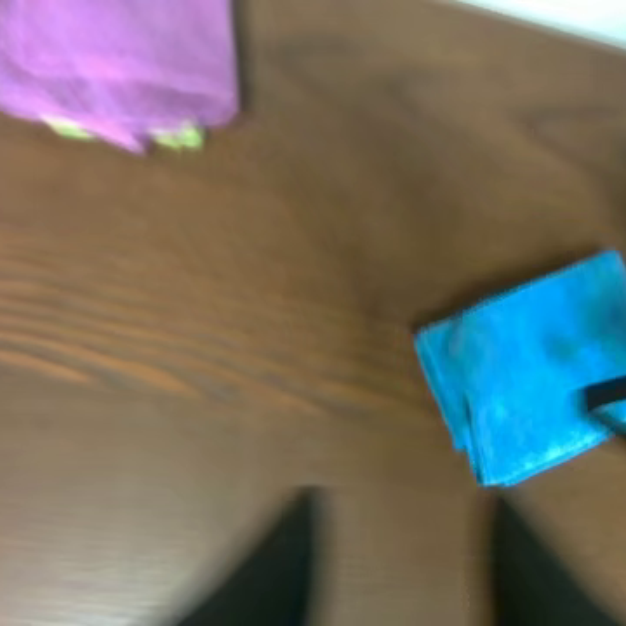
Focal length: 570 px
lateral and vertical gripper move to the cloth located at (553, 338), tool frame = Right by 100 mm, down by 100 mm.
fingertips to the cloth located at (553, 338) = 284 mm.
